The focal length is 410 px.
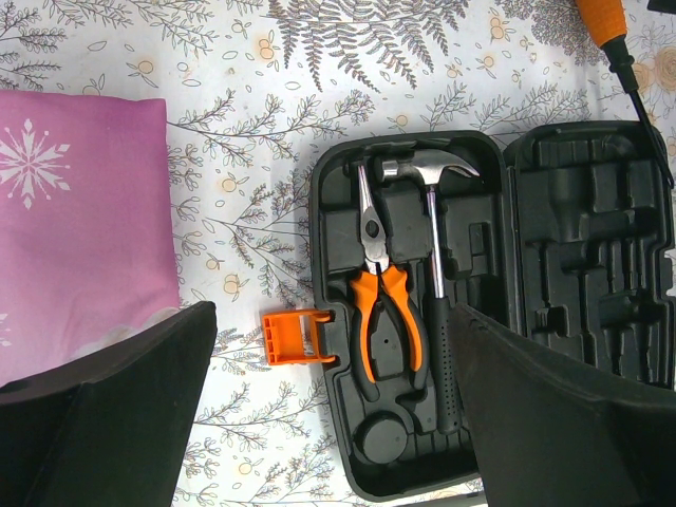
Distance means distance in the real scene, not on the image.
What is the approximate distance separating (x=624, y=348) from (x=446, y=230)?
195 millimetres

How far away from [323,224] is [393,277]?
61 millimetres

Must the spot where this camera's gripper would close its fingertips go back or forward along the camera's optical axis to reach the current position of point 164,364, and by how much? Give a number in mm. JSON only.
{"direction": "back", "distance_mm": 45}

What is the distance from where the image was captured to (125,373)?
3.38 inches

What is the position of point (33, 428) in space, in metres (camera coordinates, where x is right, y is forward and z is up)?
(-0.046, 0.060, -0.025)

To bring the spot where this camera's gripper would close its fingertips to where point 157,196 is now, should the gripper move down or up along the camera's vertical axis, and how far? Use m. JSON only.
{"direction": "up", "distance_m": 0.055}

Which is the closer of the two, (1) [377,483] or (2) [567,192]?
(1) [377,483]

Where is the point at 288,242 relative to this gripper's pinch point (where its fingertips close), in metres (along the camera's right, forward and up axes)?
(-0.033, 0.142, 0.030)

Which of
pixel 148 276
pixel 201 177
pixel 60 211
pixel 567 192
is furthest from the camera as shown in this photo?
pixel 567 192

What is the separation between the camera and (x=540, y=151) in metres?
0.324

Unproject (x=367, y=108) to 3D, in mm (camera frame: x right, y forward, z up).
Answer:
(19, 298, 109)

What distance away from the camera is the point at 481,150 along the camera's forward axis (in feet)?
0.954

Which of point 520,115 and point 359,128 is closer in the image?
point 359,128

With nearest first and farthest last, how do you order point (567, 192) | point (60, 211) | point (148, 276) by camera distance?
1. point (60, 211)
2. point (148, 276)
3. point (567, 192)

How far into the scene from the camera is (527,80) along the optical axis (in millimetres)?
328

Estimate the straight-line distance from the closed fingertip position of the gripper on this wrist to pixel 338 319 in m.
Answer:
0.123

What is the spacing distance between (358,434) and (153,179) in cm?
21.9

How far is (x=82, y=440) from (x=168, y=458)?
0.042 m

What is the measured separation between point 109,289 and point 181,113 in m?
0.121

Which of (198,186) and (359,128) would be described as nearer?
(198,186)

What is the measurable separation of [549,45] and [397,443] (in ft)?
1.104

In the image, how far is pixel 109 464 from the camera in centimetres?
8.0

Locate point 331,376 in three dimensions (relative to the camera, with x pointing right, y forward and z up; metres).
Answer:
(-0.006, 0.272, -0.078)

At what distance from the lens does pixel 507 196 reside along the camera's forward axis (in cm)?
29.5

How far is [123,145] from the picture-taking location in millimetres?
225

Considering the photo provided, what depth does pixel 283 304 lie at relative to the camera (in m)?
0.293

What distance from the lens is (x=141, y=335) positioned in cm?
10.8
